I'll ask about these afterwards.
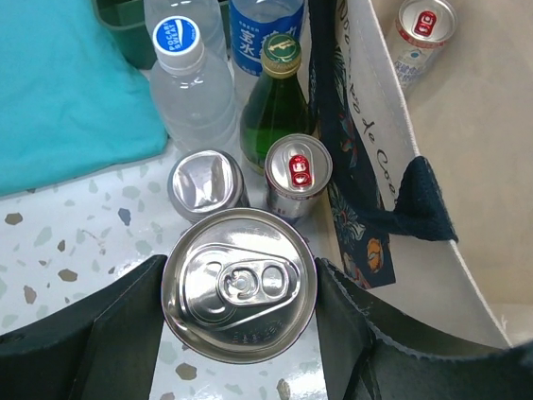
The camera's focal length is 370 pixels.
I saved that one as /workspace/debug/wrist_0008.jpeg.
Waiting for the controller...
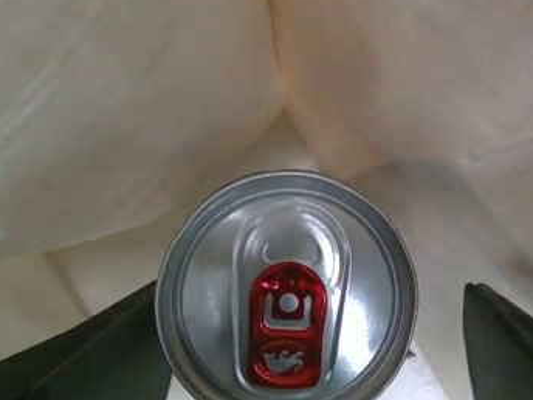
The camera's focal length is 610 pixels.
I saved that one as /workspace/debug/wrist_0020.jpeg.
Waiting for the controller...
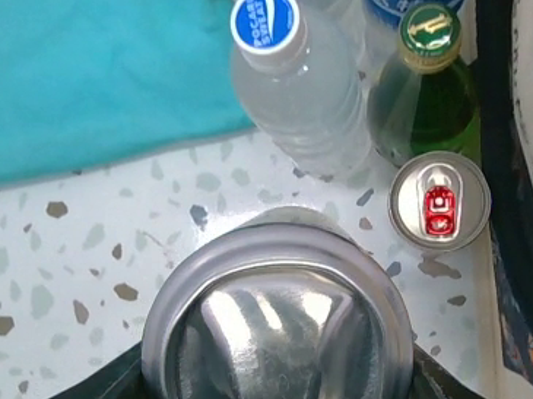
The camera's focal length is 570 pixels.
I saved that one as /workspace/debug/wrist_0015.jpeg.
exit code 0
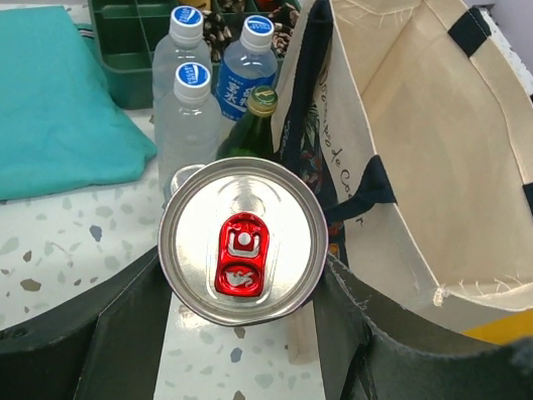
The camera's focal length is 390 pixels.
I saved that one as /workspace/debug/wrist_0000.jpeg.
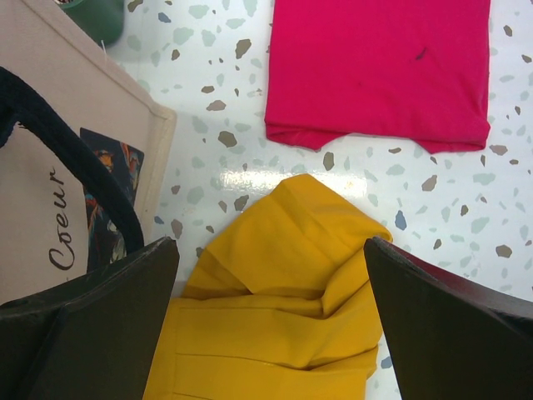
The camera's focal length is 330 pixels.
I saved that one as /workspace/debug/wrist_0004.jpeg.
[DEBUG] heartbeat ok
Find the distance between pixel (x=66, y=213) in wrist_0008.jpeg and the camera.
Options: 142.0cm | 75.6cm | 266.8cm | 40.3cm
40.3cm

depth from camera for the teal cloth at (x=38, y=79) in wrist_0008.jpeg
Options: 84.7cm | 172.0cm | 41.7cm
41.7cm

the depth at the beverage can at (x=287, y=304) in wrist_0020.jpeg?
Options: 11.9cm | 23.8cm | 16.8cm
11.9cm

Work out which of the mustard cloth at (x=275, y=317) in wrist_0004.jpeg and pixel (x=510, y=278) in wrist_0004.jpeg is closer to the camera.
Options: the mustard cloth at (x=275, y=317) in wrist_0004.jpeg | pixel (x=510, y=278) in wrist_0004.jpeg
the mustard cloth at (x=275, y=317) in wrist_0004.jpeg

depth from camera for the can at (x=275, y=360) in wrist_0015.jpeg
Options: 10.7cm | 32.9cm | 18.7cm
10.7cm

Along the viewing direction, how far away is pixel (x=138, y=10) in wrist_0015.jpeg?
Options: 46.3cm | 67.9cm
46.3cm

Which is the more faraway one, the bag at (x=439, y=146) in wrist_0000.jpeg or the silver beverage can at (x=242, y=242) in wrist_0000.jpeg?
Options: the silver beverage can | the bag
the bag

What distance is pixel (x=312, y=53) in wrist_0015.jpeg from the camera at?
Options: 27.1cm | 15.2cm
27.1cm

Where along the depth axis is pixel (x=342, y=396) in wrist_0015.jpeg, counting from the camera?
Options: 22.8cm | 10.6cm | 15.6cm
10.6cm

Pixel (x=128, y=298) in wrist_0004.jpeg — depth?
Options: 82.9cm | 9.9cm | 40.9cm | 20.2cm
9.9cm

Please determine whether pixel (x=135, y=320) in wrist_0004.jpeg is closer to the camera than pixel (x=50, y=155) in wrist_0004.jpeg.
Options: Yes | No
Yes

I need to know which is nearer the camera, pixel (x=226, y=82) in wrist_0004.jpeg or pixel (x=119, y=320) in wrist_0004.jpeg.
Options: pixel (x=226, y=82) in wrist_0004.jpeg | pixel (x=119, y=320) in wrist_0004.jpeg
pixel (x=119, y=320) in wrist_0004.jpeg

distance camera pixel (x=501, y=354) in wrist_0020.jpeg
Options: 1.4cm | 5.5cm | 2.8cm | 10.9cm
10.9cm

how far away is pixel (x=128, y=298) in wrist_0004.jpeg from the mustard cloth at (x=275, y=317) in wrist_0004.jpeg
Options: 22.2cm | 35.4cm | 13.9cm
22.2cm

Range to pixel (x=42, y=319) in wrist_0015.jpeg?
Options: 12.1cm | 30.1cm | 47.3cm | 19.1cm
47.3cm

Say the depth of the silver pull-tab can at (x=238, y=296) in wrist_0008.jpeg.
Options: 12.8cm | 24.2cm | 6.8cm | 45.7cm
12.8cm

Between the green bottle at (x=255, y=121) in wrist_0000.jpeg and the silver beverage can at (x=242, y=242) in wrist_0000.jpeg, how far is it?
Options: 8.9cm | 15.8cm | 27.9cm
27.9cm

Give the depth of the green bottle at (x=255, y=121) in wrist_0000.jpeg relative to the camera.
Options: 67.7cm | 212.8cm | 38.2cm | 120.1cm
38.2cm

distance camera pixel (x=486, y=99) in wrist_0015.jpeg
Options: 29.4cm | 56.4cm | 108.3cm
29.4cm

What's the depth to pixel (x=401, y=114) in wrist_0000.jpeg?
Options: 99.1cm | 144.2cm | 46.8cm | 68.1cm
46.8cm

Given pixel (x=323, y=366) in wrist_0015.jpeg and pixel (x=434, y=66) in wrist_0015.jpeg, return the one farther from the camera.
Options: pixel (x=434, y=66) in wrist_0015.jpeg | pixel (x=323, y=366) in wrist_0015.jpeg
pixel (x=434, y=66) in wrist_0015.jpeg

